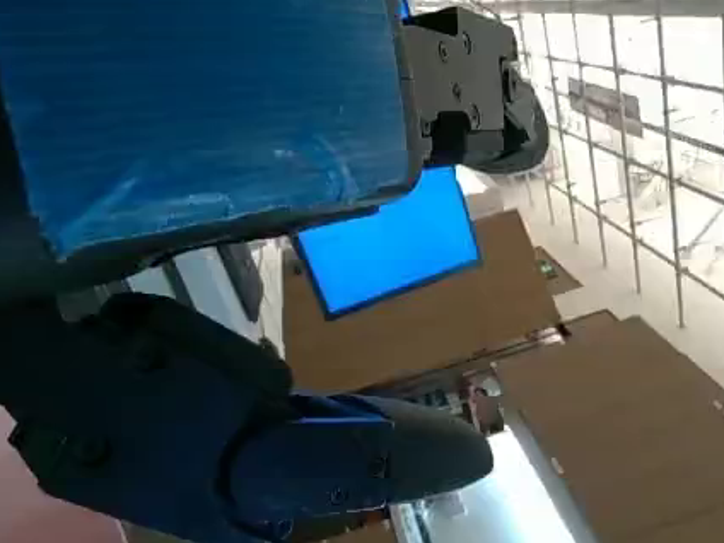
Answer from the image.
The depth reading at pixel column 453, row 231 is 4.4 feet.
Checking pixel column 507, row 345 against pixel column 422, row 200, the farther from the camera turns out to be pixel column 507, row 345.
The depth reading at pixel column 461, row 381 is 12.0 feet.
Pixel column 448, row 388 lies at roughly 12.0 feet from the camera.
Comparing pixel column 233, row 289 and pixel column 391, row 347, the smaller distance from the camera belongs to pixel column 233, row 289.
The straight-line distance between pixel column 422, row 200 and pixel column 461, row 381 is 8.3 feet.
